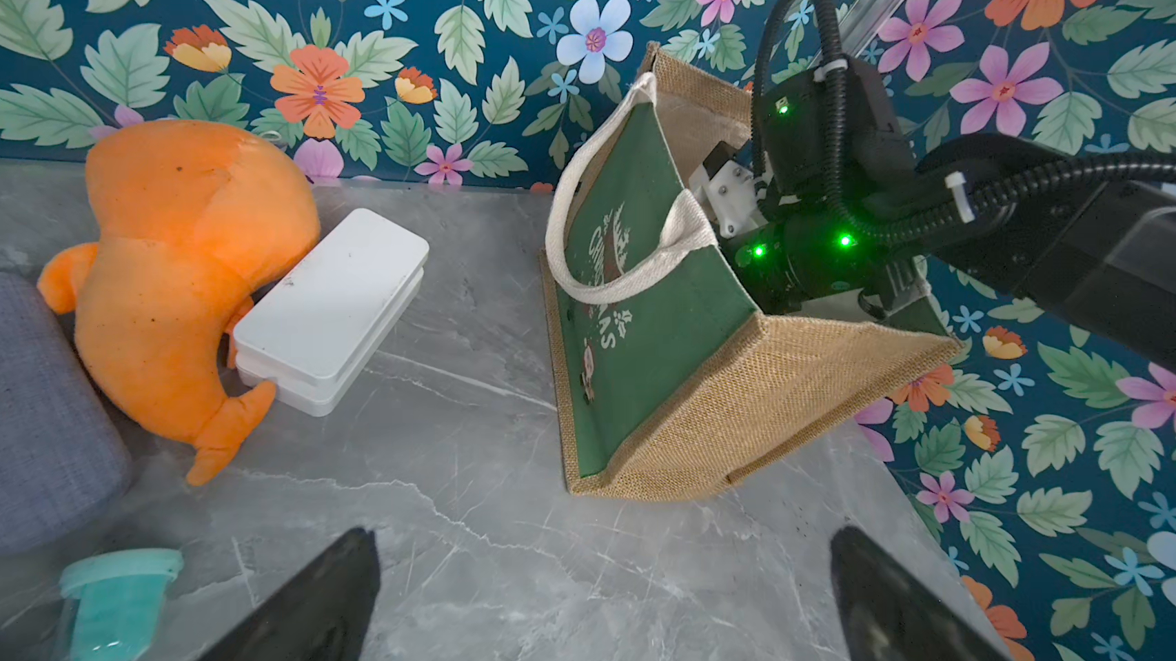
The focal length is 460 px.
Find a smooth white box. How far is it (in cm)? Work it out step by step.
Pixel: (309, 335)
Endpoints: (274, 381), (390, 221)
Size in pixels = sqrt((390 - 274)**2 + (381 - 221)**2) = 198 px
Actual size ~ 13.7 cm
Distance = focal length * actual size / size in pixels = 460 * 13.7 / 198 = 31.8 cm
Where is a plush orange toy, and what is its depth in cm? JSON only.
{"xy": [203, 206], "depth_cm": 28.8}
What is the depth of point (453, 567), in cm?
31.3
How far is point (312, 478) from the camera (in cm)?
30.6
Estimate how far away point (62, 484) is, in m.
0.228
